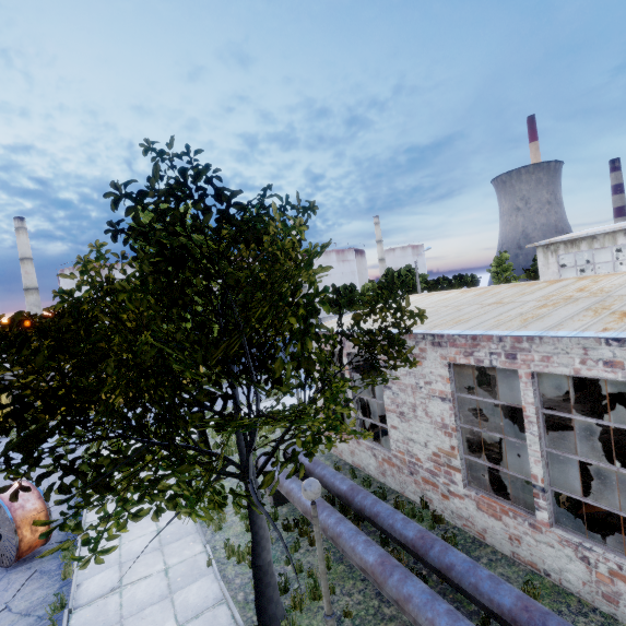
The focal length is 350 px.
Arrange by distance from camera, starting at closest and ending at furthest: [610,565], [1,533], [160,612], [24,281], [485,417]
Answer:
[610,565], [160,612], [1,533], [485,417], [24,281]

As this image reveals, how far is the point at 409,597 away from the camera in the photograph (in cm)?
570

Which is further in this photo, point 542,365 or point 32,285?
point 32,285

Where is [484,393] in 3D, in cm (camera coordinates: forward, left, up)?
(1818, -898, -424)

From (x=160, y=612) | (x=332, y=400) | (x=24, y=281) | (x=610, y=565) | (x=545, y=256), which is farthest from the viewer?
(x=24, y=281)

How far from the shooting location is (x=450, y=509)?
355 inches

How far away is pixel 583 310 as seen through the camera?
707 centimetres

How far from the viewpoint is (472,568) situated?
19.6ft

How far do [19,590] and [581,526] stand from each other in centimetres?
1377

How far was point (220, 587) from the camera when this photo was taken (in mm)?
8034

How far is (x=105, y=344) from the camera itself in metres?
5.39

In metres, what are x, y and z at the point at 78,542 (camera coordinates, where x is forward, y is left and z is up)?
(10.40, 6.88, -6.73)

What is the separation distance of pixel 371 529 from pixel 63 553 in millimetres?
8579

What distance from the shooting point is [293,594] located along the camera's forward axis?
758 cm

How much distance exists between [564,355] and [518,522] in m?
3.91

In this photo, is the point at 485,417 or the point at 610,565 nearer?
the point at 610,565

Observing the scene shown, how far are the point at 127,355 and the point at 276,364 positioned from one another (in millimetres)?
1772

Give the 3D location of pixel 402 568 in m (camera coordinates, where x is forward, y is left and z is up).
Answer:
(6.22, -1.60, -4.55)

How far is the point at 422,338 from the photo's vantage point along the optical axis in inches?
355

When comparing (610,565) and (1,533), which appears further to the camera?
(1,533)

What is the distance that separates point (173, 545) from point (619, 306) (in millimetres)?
12285

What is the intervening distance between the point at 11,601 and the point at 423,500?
10.6 metres

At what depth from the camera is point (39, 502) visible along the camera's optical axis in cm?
1021
